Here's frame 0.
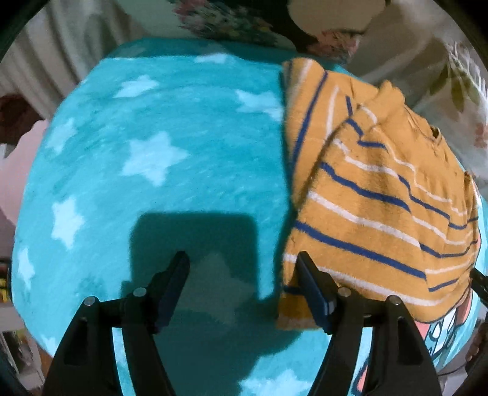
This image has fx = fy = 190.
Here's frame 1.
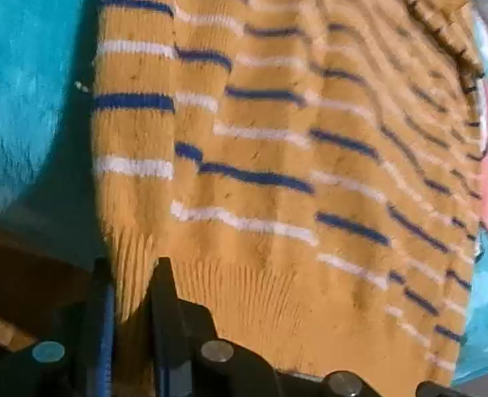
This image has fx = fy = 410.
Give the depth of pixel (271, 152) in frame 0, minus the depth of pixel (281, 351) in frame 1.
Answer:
-2.3 centimeters
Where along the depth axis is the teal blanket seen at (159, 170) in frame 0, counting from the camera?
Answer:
13.3 centimeters
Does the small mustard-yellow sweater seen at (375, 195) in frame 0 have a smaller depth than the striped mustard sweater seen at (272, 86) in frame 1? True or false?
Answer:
true
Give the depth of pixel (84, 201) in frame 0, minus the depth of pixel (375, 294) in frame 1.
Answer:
-9.0 centimeters
